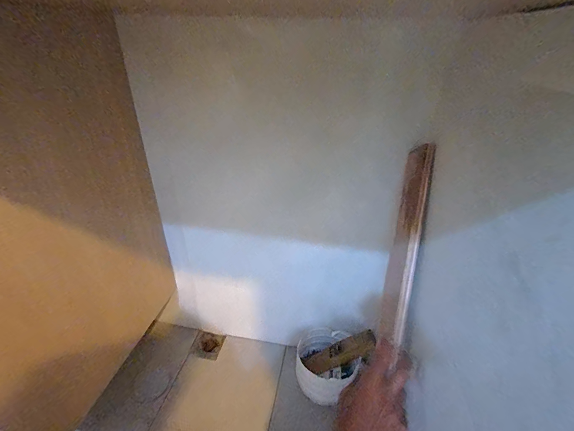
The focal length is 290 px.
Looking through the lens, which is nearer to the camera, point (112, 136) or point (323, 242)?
point (112, 136)

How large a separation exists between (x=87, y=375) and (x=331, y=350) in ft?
2.01

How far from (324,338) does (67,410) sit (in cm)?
64.3

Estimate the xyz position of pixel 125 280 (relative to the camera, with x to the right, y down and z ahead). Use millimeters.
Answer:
(-390, 158, 700)

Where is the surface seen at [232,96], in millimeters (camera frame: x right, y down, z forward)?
(-130, -284, 704)

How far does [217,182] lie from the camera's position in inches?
32.21

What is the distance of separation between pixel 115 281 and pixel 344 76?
710 millimetres

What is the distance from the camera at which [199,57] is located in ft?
2.04

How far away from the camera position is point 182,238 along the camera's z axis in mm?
834

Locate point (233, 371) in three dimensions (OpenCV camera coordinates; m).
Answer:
(-0.166, 0.489, 0.902)

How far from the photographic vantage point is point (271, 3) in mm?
560

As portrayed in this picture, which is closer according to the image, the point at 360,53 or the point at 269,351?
the point at 360,53

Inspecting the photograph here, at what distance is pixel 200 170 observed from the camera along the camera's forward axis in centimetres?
79.6

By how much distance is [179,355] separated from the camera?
36.47 inches

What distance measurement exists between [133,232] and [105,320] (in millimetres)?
209

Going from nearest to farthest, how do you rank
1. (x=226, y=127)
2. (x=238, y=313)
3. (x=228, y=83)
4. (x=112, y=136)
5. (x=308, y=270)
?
(x=112, y=136)
(x=228, y=83)
(x=226, y=127)
(x=308, y=270)
(x=238, y=313)

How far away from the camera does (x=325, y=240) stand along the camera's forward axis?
821 millimetres

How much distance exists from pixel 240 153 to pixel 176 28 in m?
0.31

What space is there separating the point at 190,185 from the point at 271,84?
343 millimetres

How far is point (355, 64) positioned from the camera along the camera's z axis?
0.65 metres

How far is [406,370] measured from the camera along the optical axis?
0.43 metres

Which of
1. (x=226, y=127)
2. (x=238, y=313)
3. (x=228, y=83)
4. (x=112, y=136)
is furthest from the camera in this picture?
(x=238, y=313)
